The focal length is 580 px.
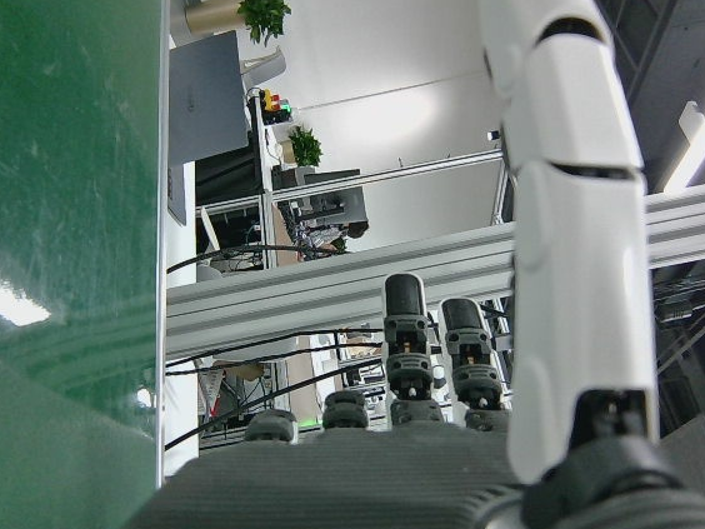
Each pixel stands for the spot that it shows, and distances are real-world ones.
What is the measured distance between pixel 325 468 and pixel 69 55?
0.269 metres

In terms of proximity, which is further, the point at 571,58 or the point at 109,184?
the point at 109,184

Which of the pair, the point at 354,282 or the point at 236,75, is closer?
the point at 354,282

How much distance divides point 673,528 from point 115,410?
258 millimetres

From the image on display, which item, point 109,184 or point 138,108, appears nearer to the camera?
point 109,184

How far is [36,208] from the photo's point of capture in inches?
9.33

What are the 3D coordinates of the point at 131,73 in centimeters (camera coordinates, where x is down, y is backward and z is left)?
(-12.9, -39.2, 14.8)

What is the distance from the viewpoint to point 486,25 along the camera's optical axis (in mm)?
128

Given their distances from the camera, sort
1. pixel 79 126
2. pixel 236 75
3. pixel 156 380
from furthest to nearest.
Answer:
pixel 236 75
pixel 156 380
pixel 79 126

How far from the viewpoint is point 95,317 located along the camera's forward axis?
0.899 ft

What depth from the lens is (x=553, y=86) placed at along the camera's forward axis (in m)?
0.109

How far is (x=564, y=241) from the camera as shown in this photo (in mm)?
99

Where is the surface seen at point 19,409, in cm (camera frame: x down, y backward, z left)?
(5.1, -20.2, 11.7)

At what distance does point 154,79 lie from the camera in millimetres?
441

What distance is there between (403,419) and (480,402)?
32 millimetres

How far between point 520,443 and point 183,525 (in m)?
0.060

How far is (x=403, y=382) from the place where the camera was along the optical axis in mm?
219

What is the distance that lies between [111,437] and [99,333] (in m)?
0.049

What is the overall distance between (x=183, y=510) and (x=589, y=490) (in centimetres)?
6.9

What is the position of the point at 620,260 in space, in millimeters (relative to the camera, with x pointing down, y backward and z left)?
(-1, -98, -45)

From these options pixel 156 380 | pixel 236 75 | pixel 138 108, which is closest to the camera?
pixel 156 380

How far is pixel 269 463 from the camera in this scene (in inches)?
4.59

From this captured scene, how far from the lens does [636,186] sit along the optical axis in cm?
10.2
